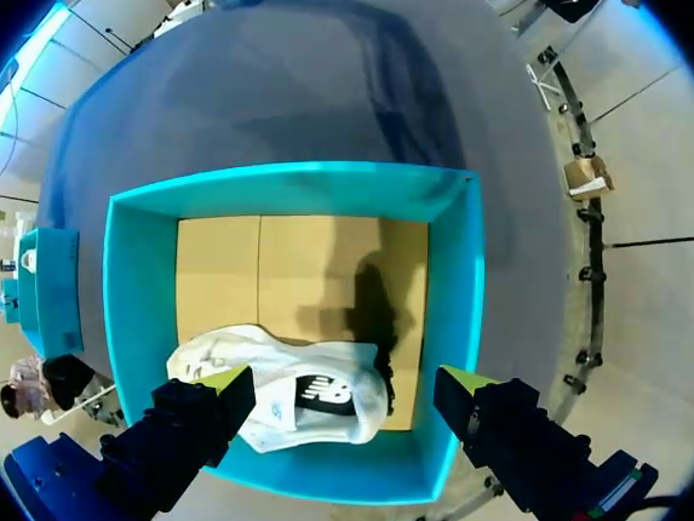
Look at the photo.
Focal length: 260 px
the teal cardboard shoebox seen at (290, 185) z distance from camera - 21cm
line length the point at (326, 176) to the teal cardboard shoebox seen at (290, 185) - 4cm
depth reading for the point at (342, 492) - 17cm
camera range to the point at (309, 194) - 23cm
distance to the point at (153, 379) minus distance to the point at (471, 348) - 9cm
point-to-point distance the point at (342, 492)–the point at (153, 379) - 28cm
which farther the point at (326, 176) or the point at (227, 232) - the point at (227, 232)
